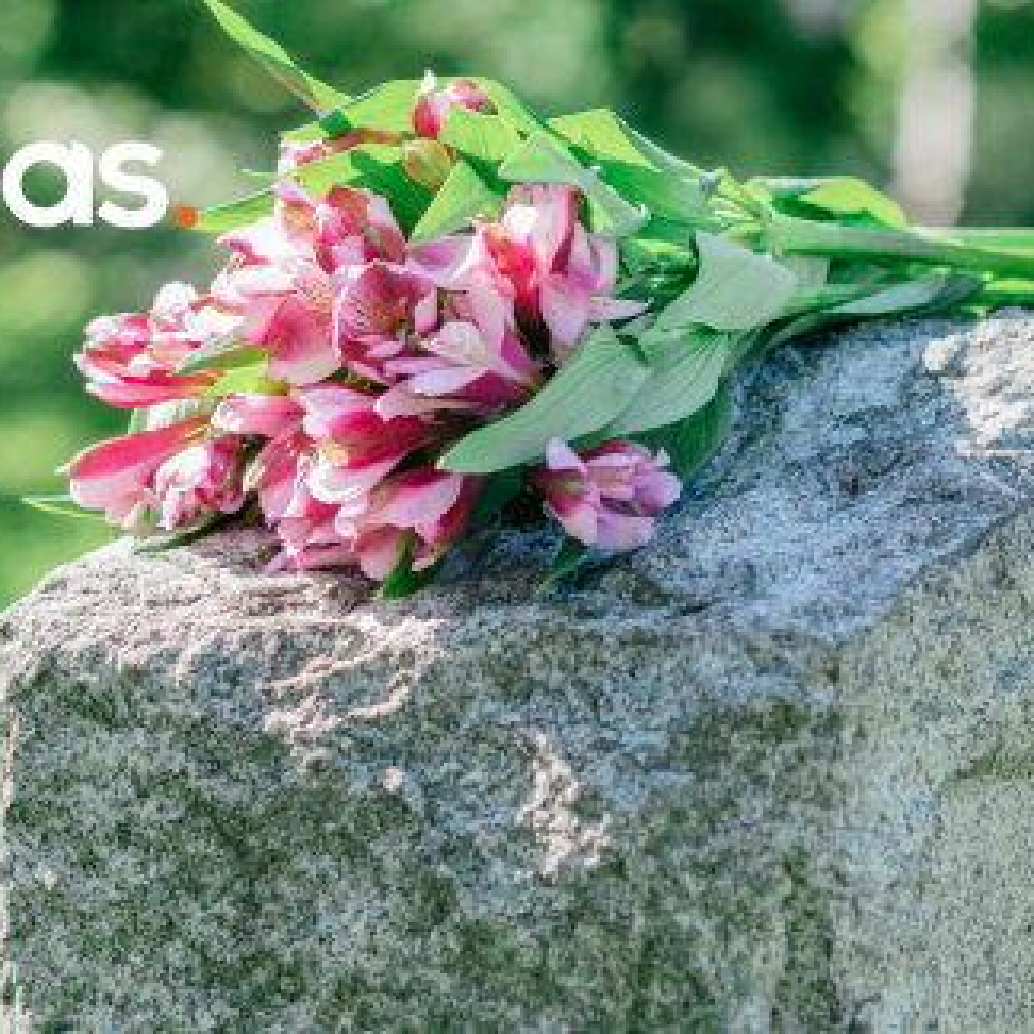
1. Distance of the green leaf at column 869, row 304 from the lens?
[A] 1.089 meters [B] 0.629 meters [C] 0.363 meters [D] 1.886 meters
[B]
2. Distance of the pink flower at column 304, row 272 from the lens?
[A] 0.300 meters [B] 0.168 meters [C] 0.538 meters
[C]
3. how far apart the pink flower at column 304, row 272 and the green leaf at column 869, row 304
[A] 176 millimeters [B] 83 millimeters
[A]
